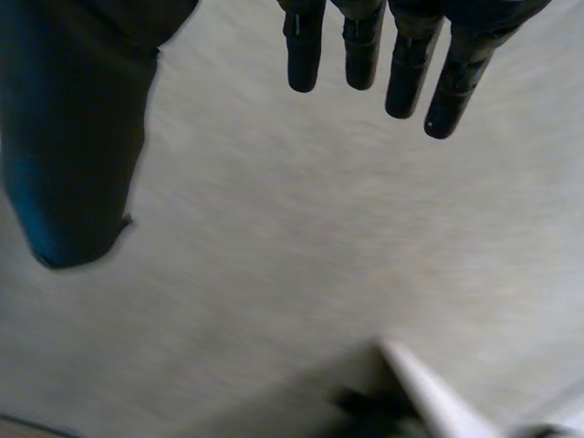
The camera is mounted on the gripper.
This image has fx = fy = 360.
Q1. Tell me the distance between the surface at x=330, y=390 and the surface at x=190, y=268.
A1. about 0.604 meters

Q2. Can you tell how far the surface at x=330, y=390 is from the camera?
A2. about 1.072 meters

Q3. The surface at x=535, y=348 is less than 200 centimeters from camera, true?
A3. yes

